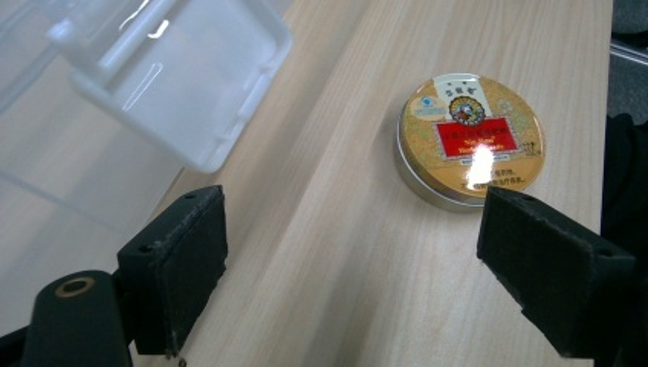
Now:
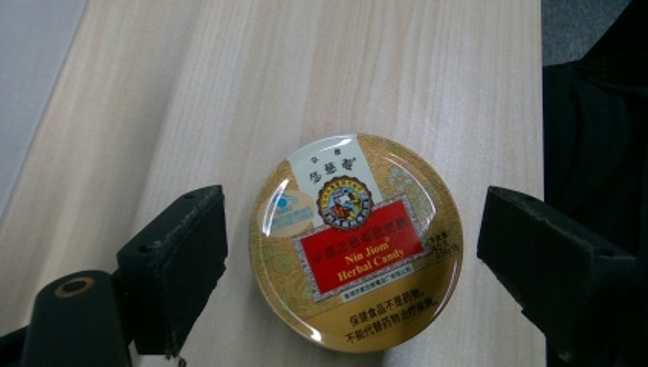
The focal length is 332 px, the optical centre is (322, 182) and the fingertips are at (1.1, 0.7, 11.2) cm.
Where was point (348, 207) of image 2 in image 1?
[468, 114]
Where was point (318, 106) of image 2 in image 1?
[442, 71]
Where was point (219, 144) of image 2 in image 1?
[374, 77]
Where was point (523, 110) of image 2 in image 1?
[591, 103]
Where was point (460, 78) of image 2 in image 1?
[545, 75]
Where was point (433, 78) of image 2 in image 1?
[525, 70]
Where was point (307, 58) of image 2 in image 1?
[438, 42]
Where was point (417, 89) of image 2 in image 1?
[513, 74]
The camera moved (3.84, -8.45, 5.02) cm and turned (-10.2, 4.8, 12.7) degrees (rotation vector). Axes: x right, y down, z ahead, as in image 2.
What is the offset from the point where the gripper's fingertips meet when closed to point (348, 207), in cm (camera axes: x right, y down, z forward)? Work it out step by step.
In image 1: (468, 114)
Lens distortion: small
Without the rotation = (468, 114) rotated by (10.2, -4.8, -12.7) degrees = (419, 24)
Shift in y = 24 - 207 = -183 px
Pixels from centre = 24 - 182 = -158 px
Depth = (focal length × move down - pixels from centre × move ahead) / shift = (332 × (-8.45) - (-158) × 5.02) / (-183) = (-2805.4 - (-793.16)) / (-183) = -2012.24 / (-183) = 11.0 cm
Right of the camera = (x - centre x) × depth / focal length = (348 - 322) × 11.0 / 332 = 0.9 cm
Down from the camera = (y - centre y) × depth / focal length = (207 - 182) × 11.0 / 332 = 0.8 cm
From the fingertips = (right, down, depth) - fingertips = (0.9, 0.8, 11.0) - (1.1, 0.7, 11.2) = (-0.2, 0.1, -0.2) cm
Between the fingers? yes
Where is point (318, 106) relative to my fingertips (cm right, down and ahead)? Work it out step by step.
In image 1: (442, 71)
Lens distortion: small
Without the rotation = (442, 71) rotated by (10.2, -4.8, -12.7) degrees = (385, -18)
Shift in y = -18 - 106 = -124 px
Pixels from centre = -18 - 182 = -200 px
Depth = (focal length × move down - pixels from centre × move ahead) / shift = (332 × (-8.45) - (-200) × 5.02) / (-124) = (-2805.4 - (-1004)) / (-124) = -1801.4 / (-124) = 14.5 cm
Right of the camera = (x - centre x) × depth / focal length = (318 - 322) × 14.5 / 332 = -0.2 cm
Down from the camera = (y - centre y) × depth / focal length = (106 - 182) × 14.5 / 332 = -3.3 cm
From the fingertips = (right, down, depth) - fingertips = (-0.2, -3.3, 14.5) - (1.1, 0.7, 11.2) = (-1.3, -4.0, 3.3) cm
Between the fingers? no
